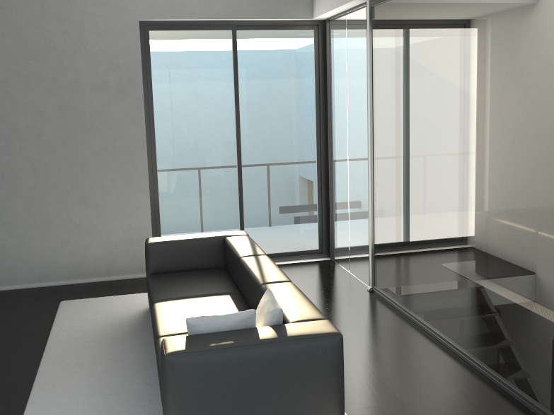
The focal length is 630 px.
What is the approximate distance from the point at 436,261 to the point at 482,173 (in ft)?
3.13

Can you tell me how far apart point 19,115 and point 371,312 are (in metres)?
3.93

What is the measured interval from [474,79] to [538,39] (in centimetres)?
67

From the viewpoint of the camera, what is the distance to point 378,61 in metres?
5.50

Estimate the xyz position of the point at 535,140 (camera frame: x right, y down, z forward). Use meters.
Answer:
(1.43, -0.37, 3.48)

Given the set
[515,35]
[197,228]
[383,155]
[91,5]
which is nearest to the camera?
[515,35]

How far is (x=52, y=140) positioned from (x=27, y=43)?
3.20 feet

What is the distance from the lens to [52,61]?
622cm

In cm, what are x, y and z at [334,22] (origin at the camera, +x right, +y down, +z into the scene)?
(61, -196, 658)

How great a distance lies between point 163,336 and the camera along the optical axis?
4028 mm

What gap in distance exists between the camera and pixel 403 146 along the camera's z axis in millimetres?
5135

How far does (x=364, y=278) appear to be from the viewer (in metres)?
6.28

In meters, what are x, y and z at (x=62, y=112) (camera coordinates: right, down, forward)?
(-2.17, -0.96, 6.32)

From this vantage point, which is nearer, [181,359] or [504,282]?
[181,359]

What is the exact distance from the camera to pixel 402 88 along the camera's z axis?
5079 millimetres

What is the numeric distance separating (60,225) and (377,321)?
11.2ft

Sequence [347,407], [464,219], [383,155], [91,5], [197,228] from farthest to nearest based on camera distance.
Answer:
1. [197,228]
2. [91,5]
3. [383,155]
4. [464,219]
5. [347,407]

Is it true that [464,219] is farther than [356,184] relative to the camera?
No

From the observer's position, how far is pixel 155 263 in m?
5.45

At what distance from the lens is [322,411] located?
3.24m

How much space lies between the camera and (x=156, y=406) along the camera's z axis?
3875mm

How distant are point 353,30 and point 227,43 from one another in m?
1.42
